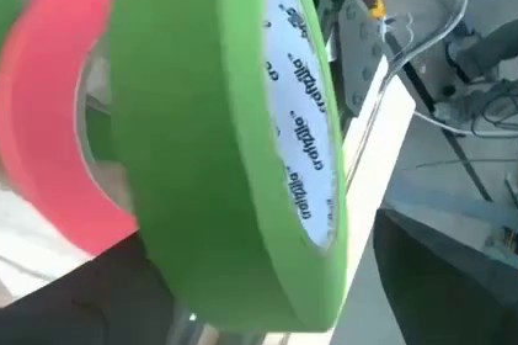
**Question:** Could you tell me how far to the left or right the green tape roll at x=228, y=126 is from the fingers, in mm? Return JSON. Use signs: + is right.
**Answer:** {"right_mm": -13}

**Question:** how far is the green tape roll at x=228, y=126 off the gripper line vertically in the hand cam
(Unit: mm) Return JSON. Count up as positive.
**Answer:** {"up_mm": 38}

